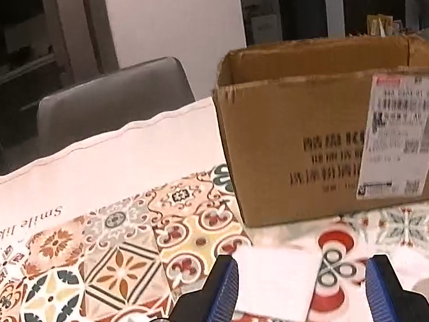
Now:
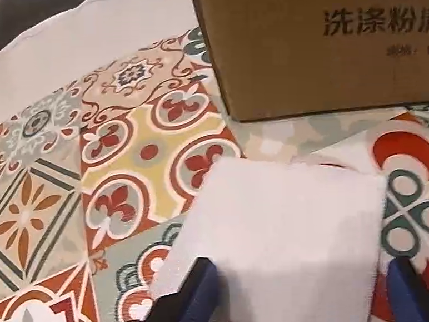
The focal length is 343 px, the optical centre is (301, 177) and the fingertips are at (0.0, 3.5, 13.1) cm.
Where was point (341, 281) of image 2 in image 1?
[297, 296]
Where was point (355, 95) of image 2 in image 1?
[310, 211]
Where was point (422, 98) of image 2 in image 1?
[349, 209]
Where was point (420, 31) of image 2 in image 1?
[339, 177]
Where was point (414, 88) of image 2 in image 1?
[343, 205]
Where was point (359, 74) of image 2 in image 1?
[310, 201]
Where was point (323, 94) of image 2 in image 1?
[293, 212]
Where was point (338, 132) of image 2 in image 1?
[300, 232]
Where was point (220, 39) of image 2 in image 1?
[240, 188]
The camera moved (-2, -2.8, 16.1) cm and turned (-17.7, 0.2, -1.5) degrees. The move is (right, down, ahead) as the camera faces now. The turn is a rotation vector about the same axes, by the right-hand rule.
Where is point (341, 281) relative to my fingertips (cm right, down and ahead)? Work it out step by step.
Same point in image 1: (297, 296)
Lens distortion: small
Without the rotation = (297, 296) rotated by (17.7, -0.2, 1.5) degrees = (294, 185)
Parallax in y = 185 - 281 = -96 px
Pixels from centre = 185 - 177 = 8 px
Depth = (focal length * move down - pixels from centre * move ahead) / parallax = (343 * (-2.8) - 8 * 16.1) / (-96) = (-960.4 - 128.8) / (-96) = -1089.2 / (-96) = 11.3 cm
Right of the camera ≈ 1.4 cm
Down from the camera ≈ 3.6 cm
From the fingertips = (right, down, depth) - fingertips = (1.4, 3.6, 11.3) - (0.0, 3.5, 13.1) = (1.4, 0.1, -1.8) cm
Between the fingers? yes
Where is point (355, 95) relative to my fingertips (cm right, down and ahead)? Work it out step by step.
Same point in image 1: (310, 211)
Lens distortion: small
Without the rotation = (310, 211) rotated by (17.7, -0.2, 1.5) degrees = (309, 104)
Parallax in x = 309 - 355 = -46 px
Pixels from centre = 309 - 301 = 8 px
Depth = (focal length * move right - pixels from centre * move ahead) / parallax = (343 * (-2) - 8 * 16.1) / (-46) = (-686 - 128.8) / (-46) = -814.8 / (-46) = 17.7 cm
Right of the camera ≈ 2.9 cm
Down from the camera ≈ -4.4 cm
From the fingertips = (right, down, depth) - fingertips = (2.9, -4.4, 17.7) - (0.0, 3.5, 13.1) = (2.9, -7.9, 4.6) cm
Between the fingers? no
